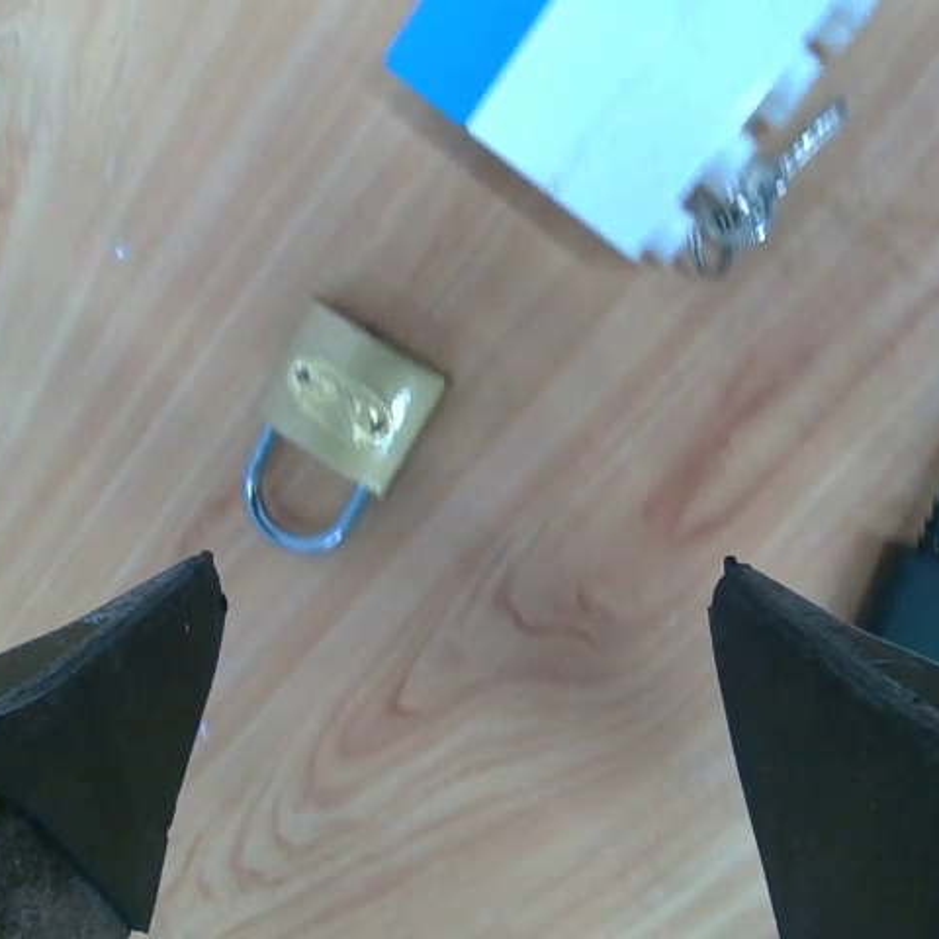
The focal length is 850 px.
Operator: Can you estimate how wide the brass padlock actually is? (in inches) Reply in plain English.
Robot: Side to side, the width of the brass padlock is about 1.4 inches.
